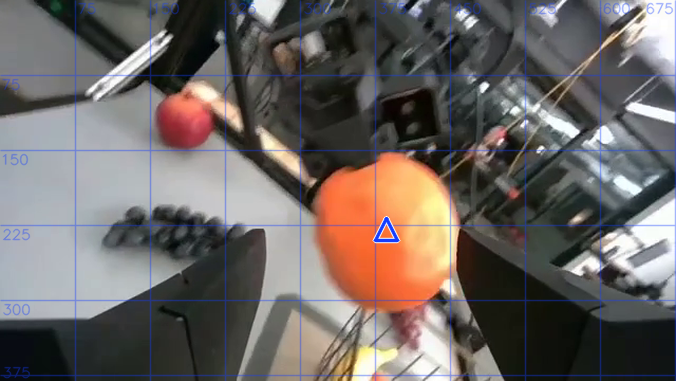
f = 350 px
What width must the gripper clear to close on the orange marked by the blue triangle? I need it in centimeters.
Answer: About 6.5 cm.
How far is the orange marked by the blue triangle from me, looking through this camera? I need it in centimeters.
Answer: About 14.5 cm.
